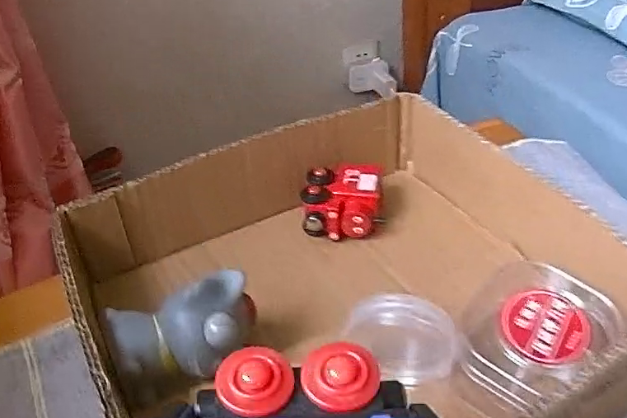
The small red toy at <341, 202>: how wide?
A. 28 millimeters
B. 48 millimeters
Answer:
B. 48 millimeters
Which has the larger depth value, the small red toy at <341, 202> or the grey toy animal at <204, 321>?
A. the grey toy animal
B. the small red toy
Answer:
B. the small red toy
